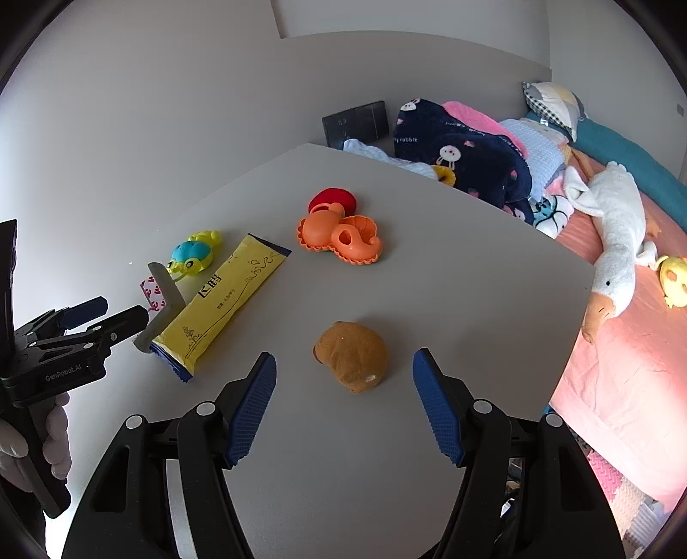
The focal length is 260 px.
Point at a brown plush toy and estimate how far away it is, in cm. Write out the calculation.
Position in the image: (349, 348)
Endpoints: (328, 328), (381, 379)
Apparent size = √((381 − 328)² + (379 − 328)²) = 74 px
Actual size ≈ 4.4 cm
Depth = focal length × actual size / apparent size = 260 × 4.4 / 74 = 15.5 cm
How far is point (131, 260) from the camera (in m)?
0.31
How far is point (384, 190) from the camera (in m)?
0.29
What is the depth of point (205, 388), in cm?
16.9
